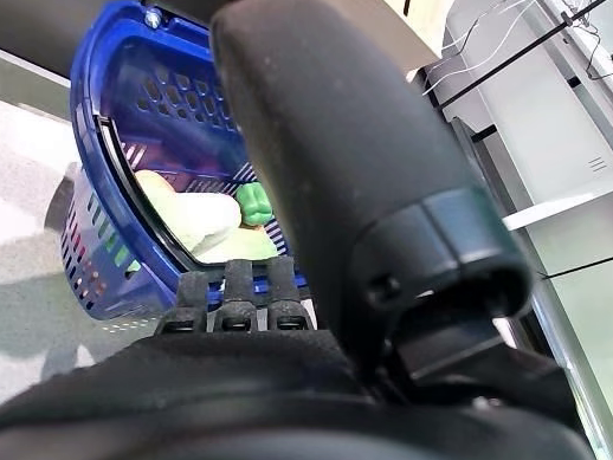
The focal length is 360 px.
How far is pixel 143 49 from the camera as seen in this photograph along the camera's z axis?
1.210 feet

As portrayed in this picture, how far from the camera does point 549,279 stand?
2099 millimetres

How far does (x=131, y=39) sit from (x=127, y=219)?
215 mm

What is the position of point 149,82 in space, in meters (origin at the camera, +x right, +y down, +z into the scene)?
(-0.184, -0.173, 0.410)

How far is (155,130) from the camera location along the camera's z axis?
0.485 m

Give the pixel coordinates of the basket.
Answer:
(116, 82)

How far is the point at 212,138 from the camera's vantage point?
0.556m

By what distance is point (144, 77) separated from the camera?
400 millimetres

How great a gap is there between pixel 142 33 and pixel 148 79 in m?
0.060

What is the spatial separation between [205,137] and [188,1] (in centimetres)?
18.1

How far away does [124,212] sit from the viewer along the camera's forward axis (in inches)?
9.67

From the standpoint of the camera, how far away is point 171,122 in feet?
1.590

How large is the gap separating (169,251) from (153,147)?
32.5 centimetres

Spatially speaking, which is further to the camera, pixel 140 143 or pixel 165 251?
pixel 140 143

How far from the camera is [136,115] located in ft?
1.455

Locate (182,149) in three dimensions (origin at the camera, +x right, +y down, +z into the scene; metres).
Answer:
(-0.194, -0.125, 0.549)

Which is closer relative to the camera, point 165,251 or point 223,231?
point 165,251
